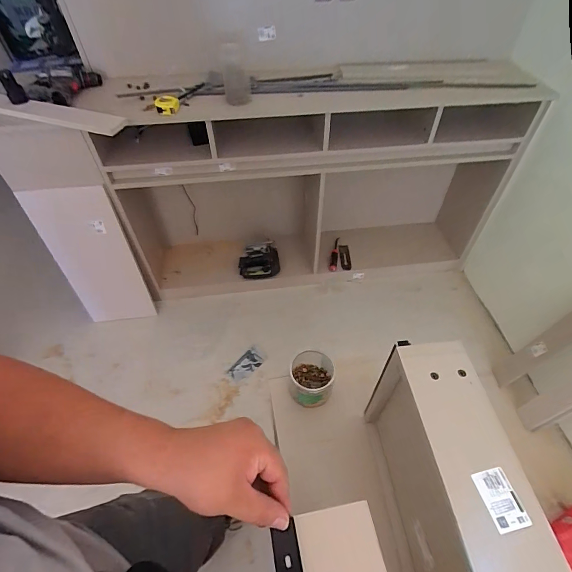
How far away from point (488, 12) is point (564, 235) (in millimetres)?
1006

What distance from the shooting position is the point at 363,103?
1.194 m

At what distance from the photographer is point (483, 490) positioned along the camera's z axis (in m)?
0.408

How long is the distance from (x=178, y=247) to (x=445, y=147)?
1376mm

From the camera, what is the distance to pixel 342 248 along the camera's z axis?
196.0cm

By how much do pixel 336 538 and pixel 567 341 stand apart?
4.563ft

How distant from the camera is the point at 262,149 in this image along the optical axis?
1.233 metres

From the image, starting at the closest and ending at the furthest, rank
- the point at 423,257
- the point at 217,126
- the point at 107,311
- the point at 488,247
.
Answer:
the point at 217,126 < the point at 107,311 < the point at 488,247 < the point at 423,257

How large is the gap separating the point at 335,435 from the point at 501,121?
1418 millimetres

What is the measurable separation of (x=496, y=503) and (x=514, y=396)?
1.293 meters

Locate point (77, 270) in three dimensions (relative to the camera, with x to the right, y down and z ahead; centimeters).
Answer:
(-91.4, -6.7, 155.1)

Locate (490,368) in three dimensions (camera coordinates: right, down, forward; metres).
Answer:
(0.919, 0.372, 1.584)

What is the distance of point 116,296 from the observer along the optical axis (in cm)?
165.7

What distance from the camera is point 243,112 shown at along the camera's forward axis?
3.630 ft

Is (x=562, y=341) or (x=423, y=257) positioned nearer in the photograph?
(x=562, y=341)

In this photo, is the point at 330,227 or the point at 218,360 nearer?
the point at 218,360

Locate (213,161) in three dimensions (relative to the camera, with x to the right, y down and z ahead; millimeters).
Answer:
(-256, -438, 1240)

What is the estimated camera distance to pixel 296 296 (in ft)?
5.882

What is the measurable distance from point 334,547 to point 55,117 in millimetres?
1287

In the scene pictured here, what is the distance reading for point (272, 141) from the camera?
47.81 inches

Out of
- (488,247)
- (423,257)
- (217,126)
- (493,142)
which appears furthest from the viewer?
(423,257)

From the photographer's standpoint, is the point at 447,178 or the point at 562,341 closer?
the point at 562,341

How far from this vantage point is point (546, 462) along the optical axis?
1340mm
